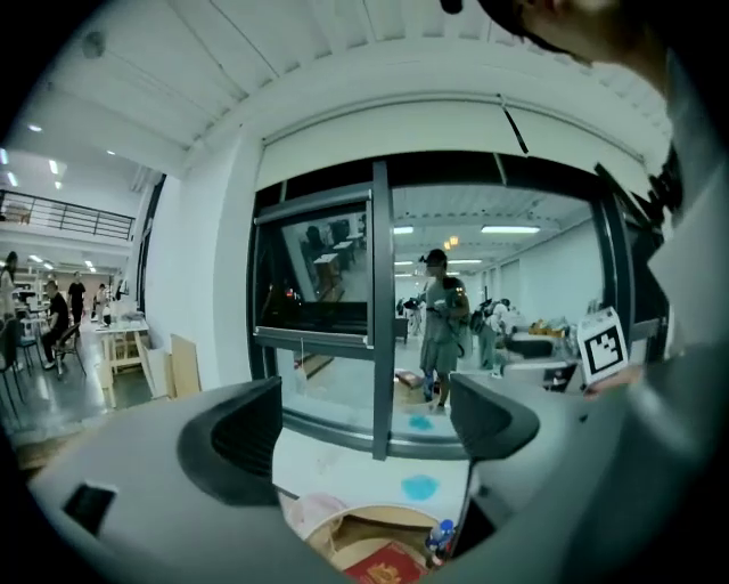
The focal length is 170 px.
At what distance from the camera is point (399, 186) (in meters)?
1.01

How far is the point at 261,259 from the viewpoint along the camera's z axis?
1060mm

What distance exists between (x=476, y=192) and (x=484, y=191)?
0.12 metres

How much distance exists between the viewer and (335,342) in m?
0.88

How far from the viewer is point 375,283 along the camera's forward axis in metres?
0.80

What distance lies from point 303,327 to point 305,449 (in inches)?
31.28

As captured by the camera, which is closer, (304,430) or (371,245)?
(371,245)

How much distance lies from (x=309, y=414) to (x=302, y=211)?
142.9 cm

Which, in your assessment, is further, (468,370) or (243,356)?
(468,370)

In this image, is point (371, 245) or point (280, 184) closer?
point (371, 245)

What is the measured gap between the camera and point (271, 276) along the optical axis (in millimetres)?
1043

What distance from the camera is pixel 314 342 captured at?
913 millimetres

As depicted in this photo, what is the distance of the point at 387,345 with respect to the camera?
77.2cm

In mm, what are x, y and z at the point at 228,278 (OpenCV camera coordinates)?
(-815, -96, 890)

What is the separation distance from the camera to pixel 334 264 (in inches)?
36.03

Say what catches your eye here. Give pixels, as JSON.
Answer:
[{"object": "blue-capped bottle", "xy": [441, 533]}, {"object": "book", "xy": [385, 567]}]

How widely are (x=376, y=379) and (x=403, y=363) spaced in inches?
120.26

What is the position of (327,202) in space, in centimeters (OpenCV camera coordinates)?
(-19.3, -51.2, 87.7)
